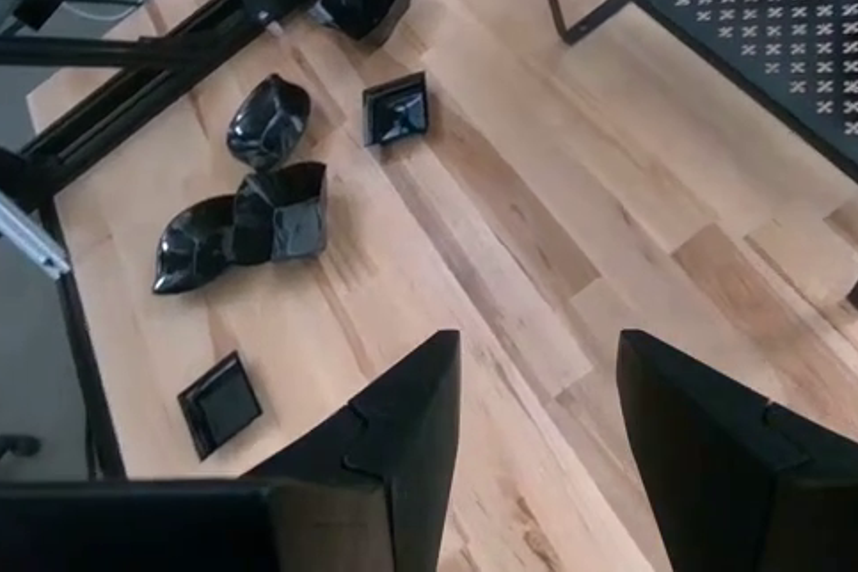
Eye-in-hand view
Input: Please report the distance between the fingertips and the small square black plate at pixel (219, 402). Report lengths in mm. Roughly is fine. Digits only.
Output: 430
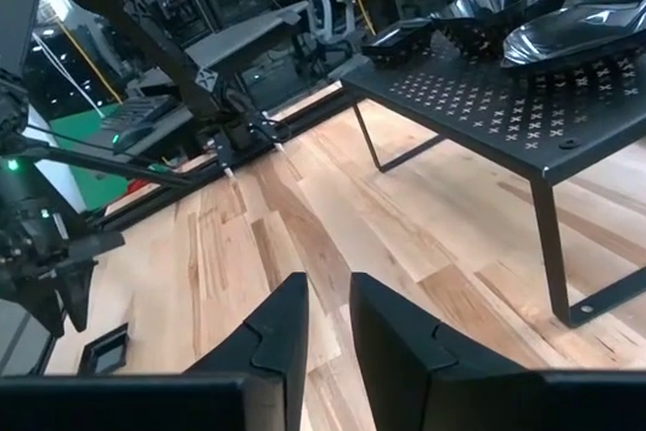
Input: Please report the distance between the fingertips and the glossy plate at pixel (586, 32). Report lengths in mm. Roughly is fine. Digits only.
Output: 240
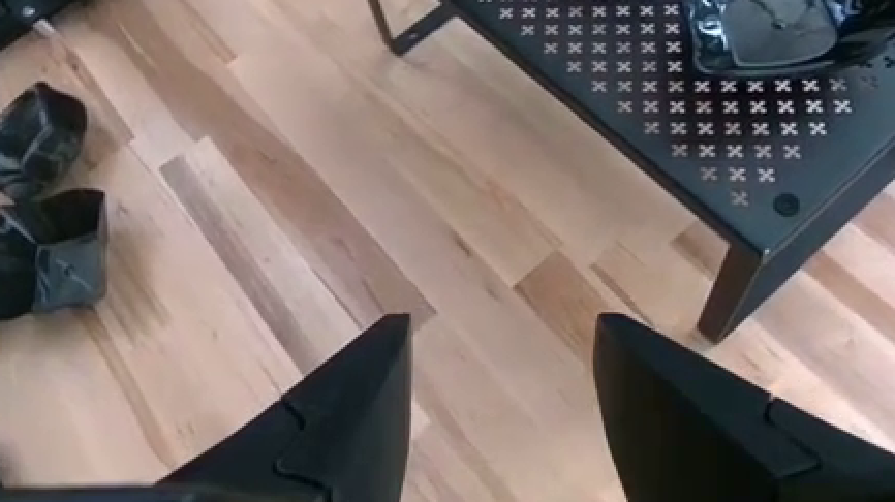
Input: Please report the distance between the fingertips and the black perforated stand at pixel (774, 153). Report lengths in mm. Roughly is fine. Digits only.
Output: 217
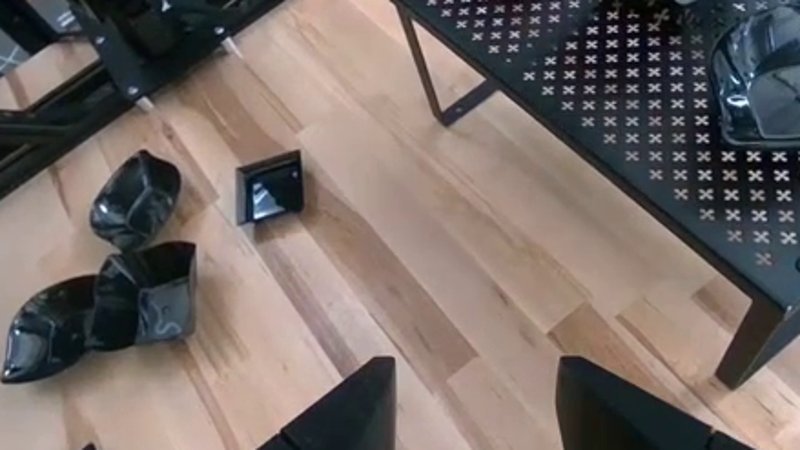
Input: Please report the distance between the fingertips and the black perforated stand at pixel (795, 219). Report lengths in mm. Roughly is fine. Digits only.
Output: 227
